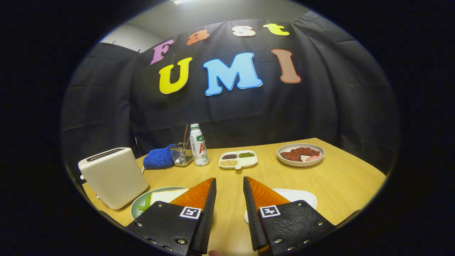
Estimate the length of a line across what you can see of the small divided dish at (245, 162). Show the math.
Real size ≈ 16.2 cm
Opposite edges: (218, 162), (257, 158)
Size in the image = √((257 − 218)² + (162 − 158)²) = 39 px
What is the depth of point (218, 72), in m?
0.633
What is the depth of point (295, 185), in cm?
25.4
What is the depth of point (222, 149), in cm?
68.8
